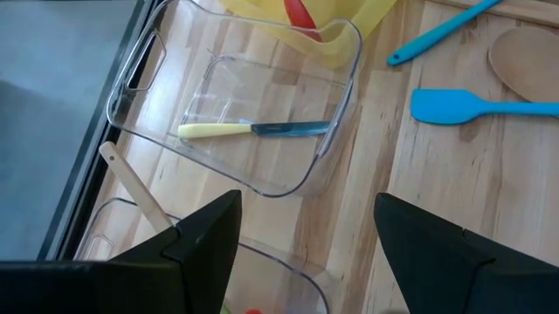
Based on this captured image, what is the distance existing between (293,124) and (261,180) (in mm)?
80

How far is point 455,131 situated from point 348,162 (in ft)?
0.372

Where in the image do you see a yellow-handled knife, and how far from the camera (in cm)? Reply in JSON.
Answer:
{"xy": [256, 129], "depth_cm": 36.4}

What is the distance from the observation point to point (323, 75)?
355 mm

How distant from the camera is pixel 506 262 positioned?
57 millimetres

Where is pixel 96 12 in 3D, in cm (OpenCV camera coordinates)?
(-135.4, -107.6, 204.6)

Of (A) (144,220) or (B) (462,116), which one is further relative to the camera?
(A) (144,220)

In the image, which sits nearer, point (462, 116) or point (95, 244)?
point (462, 116)

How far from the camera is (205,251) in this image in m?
0.072

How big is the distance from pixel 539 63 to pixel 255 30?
33.3 centimetres

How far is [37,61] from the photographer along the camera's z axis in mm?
2120

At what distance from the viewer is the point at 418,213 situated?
8.5cm

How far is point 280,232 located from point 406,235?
251mm

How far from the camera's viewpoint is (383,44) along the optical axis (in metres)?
0.338

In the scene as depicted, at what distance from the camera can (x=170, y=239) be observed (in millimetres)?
69

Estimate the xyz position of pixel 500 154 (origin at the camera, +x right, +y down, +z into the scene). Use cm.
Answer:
(21.3, -0.4, 27.1)

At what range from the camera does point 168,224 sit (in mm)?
272

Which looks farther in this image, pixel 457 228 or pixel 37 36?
pixel 37 36
